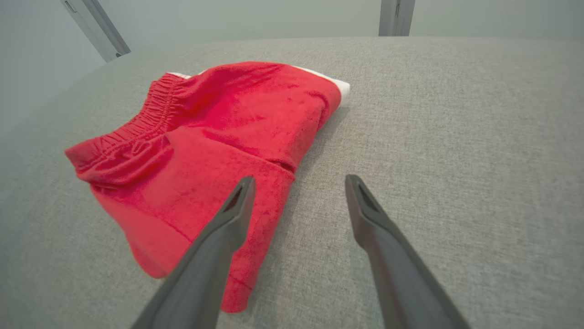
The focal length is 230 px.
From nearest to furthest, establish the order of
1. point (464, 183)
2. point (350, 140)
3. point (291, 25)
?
1. point (464, 183)
2. point (350, 140)
3. point (291, 25)

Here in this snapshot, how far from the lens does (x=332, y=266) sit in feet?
0.419

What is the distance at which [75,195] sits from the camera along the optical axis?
0.206 meters

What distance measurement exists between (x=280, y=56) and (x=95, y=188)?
251 mm

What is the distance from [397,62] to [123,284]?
31.7 centimetres

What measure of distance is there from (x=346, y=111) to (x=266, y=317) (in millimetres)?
165

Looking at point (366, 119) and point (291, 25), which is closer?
point (366, 119)

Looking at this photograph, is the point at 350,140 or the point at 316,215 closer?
the point at 316,215

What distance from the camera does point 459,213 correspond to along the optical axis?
0.131m

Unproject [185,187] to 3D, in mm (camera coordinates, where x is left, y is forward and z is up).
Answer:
(63, 134, -14)

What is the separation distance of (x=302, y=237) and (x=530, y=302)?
0.117 metres

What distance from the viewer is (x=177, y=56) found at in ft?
1.241

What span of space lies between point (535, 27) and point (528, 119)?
0.496 metres

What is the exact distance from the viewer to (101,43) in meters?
0.792

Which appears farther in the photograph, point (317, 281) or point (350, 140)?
point (350, 140)

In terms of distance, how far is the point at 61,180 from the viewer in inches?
8.79

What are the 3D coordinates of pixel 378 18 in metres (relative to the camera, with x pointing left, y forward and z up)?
(-0.213, 0.543, 0.354)

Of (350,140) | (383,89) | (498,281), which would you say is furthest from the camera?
(383,89)

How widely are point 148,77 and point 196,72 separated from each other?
0.292 feet

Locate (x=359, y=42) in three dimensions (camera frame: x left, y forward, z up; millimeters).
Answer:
(-92, 306, 164)

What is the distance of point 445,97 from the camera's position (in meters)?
0.195

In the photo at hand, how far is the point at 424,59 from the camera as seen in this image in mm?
246

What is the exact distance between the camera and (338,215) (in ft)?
0.471
